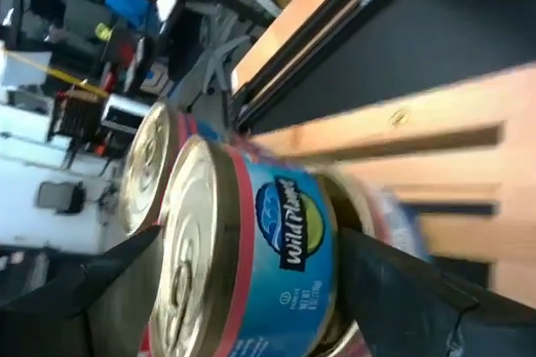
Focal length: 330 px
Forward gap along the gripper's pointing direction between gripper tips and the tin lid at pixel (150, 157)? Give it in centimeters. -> approx. 9.5 centimeters
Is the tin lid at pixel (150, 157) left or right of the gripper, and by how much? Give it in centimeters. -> left by 5.4 centimeters
